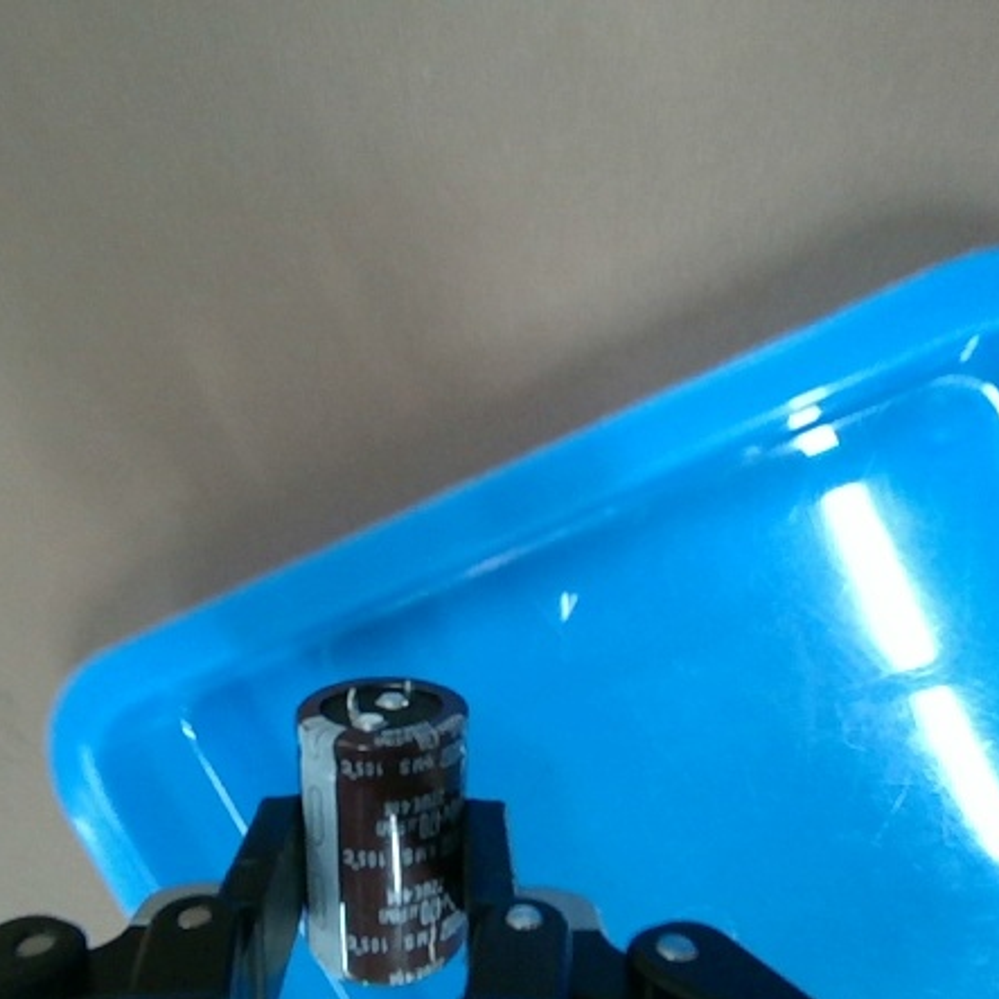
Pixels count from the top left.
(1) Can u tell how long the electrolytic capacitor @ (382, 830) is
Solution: around 5.2 cm
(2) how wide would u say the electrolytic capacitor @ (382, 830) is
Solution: around 2.7 cm
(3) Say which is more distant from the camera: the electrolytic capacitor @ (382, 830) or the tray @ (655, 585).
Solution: the tray
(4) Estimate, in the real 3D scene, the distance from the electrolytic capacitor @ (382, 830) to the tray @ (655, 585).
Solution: around 9.2 cm
